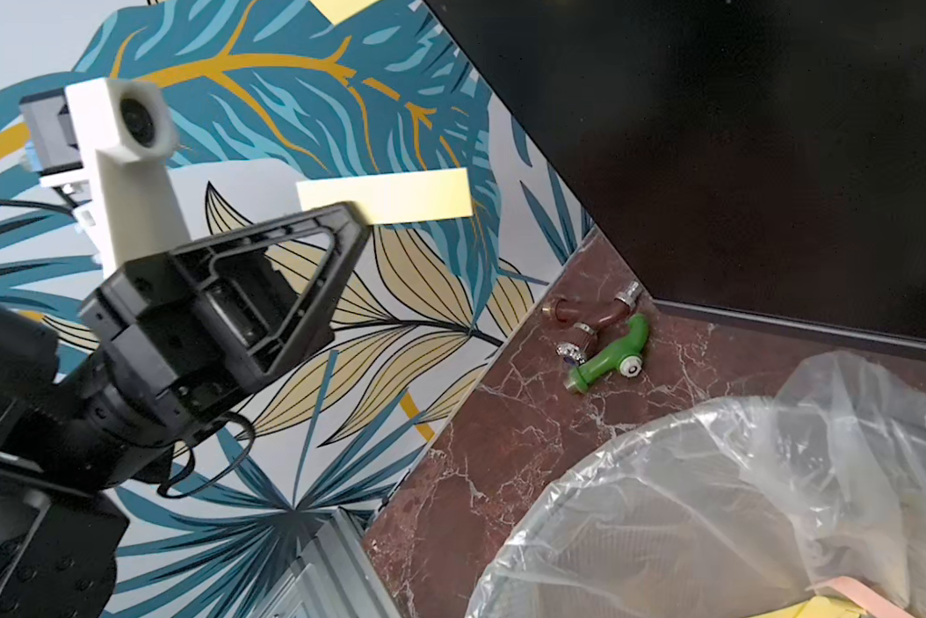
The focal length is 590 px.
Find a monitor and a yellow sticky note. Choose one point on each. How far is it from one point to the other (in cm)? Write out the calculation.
Monitor: pixel (909, 75), depth ~ 17.0 cm
Yellow sticky note: pixel (383, 199), depth ~ 25.4 cm
Offset across the image ~ 17.6 cm
Depth offset = 25.4 - 17.0 = 8.4 cm
Straight-line distance = sqrt(offset across the image**2 + depth offset**2) = sqrt(17.6**2 + 8.4**2) = 19.5 cm
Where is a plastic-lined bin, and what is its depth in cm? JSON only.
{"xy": [500, 577], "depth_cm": 24.7}
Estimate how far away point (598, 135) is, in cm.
26.4
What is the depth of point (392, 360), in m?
0.716
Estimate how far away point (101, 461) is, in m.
0.289
